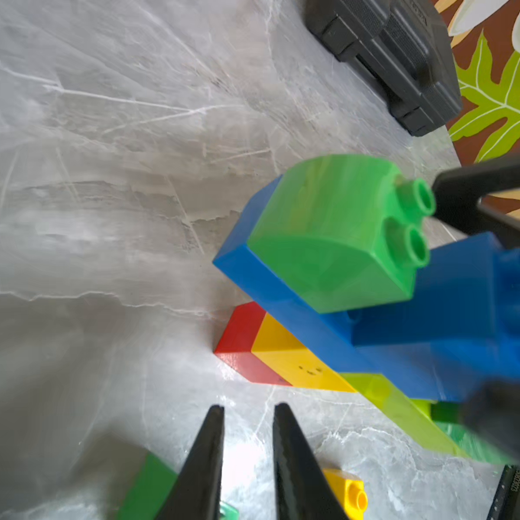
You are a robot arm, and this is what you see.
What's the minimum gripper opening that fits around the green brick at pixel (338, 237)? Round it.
0.04 m
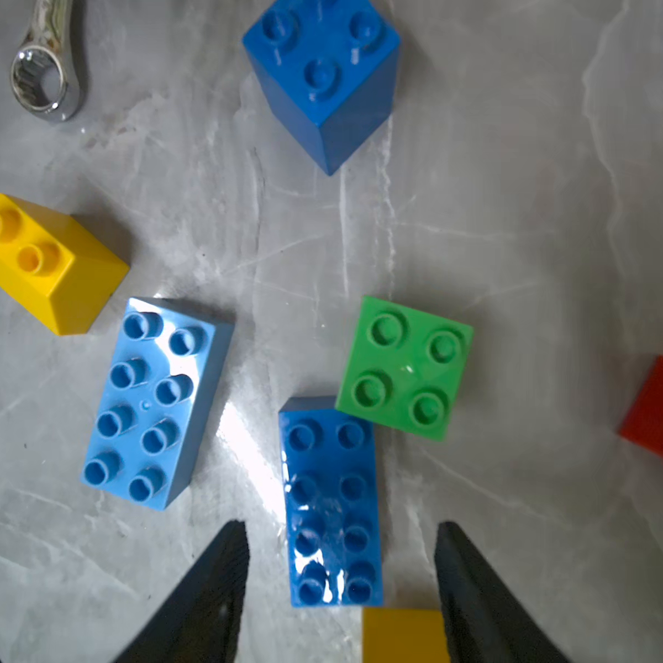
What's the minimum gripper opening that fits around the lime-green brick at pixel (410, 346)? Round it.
0.03 m
